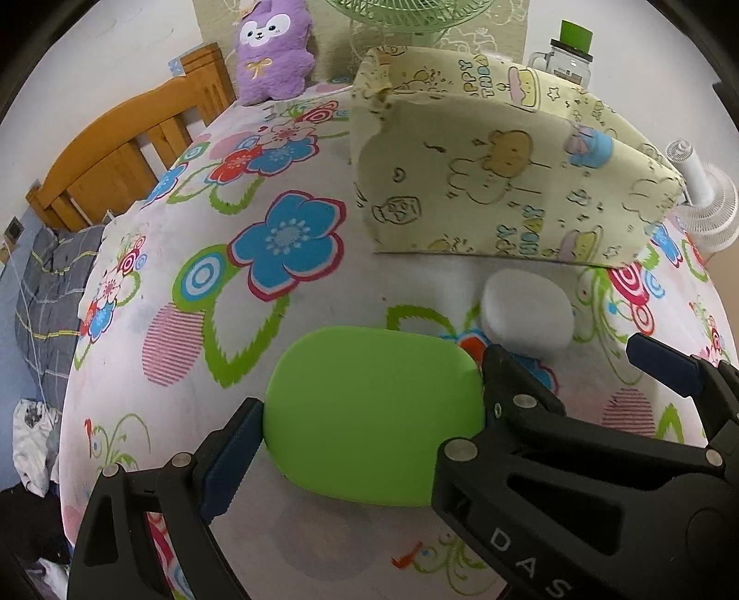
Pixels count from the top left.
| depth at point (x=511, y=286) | 5.2 inches |
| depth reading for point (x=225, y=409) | 5.1 inches |
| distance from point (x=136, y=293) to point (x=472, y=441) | 9.6 inches |
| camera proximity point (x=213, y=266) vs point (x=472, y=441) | point (x=472, y=441) |
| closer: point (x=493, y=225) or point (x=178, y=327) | point (x=493, y=225) |
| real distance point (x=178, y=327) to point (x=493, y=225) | 7.7 inches |
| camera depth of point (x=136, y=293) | 6.6 inches |
